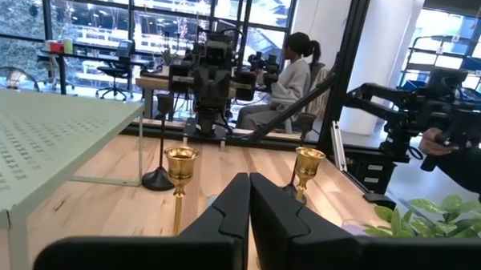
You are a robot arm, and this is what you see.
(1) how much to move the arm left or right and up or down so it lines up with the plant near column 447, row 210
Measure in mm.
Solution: right 188 millimetres / down 81 millimetres
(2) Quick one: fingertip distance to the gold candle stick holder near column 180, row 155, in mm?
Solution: about 146 millimetres
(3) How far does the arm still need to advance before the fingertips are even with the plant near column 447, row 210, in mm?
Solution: about 100 millimetres
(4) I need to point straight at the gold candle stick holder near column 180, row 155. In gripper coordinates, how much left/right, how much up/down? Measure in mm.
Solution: left 54 millimetres / down 41 millimetres
